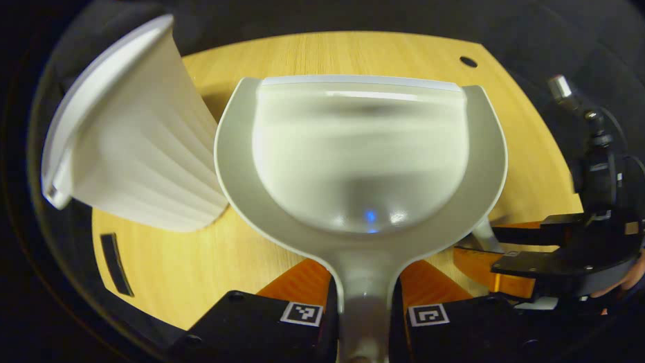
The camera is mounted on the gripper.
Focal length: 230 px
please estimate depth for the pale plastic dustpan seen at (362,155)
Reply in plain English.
I'd estimate 16.1 centimetres.
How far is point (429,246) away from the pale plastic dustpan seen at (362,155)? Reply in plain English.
I'd say 8.7 centimetres.
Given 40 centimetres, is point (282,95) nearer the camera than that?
Yes.
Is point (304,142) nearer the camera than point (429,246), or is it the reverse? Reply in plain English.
It's point (429,246).
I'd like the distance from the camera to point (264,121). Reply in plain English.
About 17.1 centimetres.
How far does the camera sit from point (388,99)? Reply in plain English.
Approximately 15.2 centimetres.
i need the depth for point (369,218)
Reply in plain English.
Around 15.2 centimetres.
